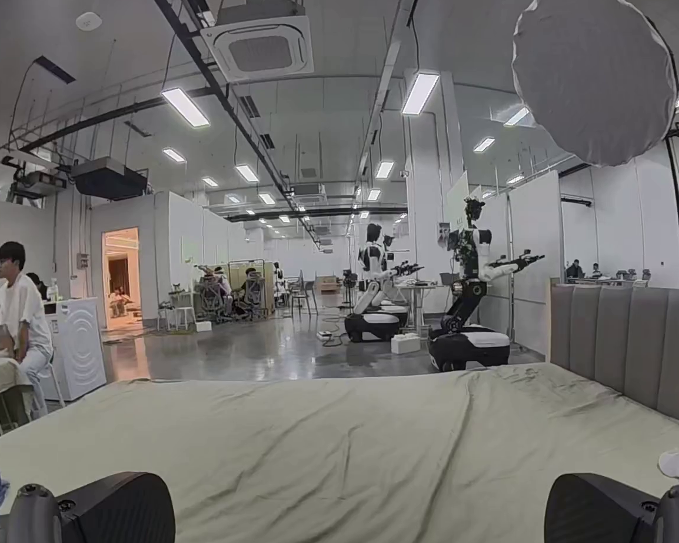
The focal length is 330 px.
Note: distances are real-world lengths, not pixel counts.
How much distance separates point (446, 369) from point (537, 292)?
1.25 m

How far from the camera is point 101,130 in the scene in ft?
21.20

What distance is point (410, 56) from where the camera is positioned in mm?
5758

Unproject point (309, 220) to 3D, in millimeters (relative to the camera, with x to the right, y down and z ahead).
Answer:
(-750, -1300, 8421)

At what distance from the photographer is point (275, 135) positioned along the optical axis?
872.7 cm

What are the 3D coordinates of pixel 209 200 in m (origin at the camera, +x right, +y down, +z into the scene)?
(-3.517, -1.997, 8.626)

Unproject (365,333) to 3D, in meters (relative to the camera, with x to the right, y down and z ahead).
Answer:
(0.348, 0.829, 4.404)

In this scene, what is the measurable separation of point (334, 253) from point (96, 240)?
595.3cm

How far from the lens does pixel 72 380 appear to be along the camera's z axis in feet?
6.98

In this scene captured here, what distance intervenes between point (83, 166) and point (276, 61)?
4.95 meters

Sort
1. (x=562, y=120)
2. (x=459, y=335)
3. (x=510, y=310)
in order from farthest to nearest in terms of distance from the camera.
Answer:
(x=510, y=310) > (x=459, y=335) > (x=562, y=120)

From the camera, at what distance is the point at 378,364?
3.23 m

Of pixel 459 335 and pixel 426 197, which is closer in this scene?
pixel 459 335

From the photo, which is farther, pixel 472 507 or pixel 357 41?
pixel 357 41

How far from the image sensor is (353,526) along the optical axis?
41.1cm

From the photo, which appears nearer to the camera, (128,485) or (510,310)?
(128,485)

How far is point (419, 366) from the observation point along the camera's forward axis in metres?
3.02

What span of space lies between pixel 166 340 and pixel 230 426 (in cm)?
526.2

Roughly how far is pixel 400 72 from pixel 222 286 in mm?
5975

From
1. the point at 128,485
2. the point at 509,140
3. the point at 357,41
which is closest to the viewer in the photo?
the point at 128,485

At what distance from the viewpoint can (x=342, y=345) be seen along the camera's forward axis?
14.161 ft

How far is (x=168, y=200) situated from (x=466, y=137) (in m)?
7.78

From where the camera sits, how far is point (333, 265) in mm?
8206
